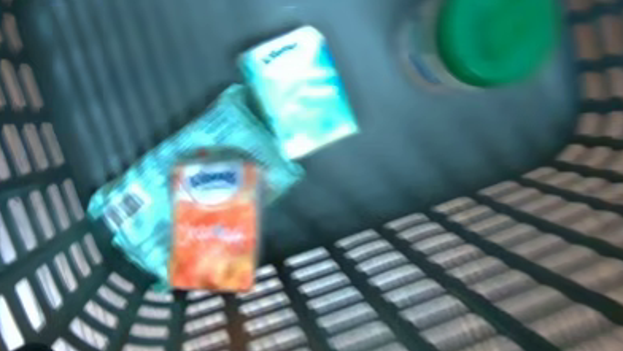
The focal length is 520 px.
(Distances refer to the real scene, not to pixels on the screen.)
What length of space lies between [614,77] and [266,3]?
0.793 feet

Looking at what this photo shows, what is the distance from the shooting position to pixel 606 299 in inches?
8.28

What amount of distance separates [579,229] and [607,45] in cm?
15.1

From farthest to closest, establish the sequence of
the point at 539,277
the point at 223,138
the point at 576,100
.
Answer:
the point at 576,100
the point at 223,138
the point at 539,277

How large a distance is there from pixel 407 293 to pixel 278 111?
0.459 ft

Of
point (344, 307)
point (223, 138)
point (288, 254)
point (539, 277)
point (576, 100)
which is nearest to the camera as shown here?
point (539, 277)

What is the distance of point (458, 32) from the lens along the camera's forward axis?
11.31 inches

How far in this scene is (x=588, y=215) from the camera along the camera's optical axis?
0.290 m

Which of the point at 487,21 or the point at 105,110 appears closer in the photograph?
the point at 487,21

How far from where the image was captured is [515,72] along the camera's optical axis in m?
0.293

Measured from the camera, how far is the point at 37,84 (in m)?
0.307

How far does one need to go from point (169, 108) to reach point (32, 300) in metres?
0.154

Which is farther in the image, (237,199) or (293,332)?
(237,199)

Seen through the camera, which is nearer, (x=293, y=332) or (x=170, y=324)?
(x=293, y=332)

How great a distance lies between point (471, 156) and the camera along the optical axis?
38.6cm

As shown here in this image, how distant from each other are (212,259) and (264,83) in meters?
0.115

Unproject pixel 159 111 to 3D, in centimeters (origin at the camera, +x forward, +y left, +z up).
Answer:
(34.0, 10.0, 4.2)

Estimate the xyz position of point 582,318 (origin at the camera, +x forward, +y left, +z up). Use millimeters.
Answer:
(203, -108, -57)

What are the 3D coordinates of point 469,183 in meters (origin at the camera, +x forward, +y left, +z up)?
(0.382, -0.117, -0.006)

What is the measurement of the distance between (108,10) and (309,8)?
0.130 metres

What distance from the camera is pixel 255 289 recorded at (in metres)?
0.315

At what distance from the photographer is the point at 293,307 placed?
11.00 inches

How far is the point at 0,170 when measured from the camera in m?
0.238
